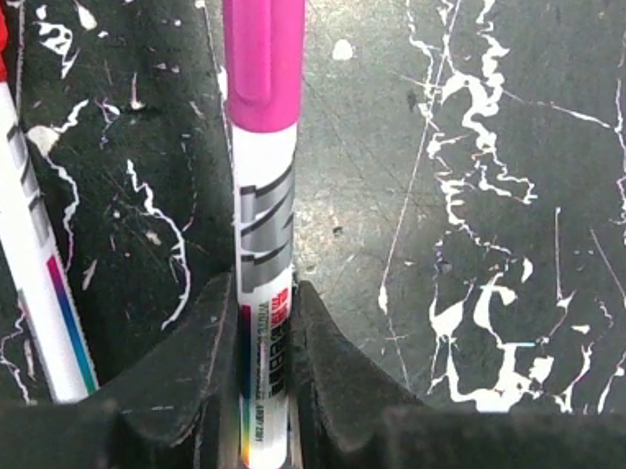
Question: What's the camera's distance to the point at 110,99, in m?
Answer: Somewhere near 0.130 m.

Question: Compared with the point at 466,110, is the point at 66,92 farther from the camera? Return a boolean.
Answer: false

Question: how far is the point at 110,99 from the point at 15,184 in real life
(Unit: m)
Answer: The distance is about 0.026 m.

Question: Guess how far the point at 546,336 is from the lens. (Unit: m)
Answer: Maybe 0.178 m.

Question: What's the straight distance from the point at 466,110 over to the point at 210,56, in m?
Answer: Looks like 0.061 m.

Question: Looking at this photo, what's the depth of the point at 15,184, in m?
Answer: It's about 0.122 m away.

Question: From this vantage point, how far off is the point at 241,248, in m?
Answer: I'd estimate 0.110 m.

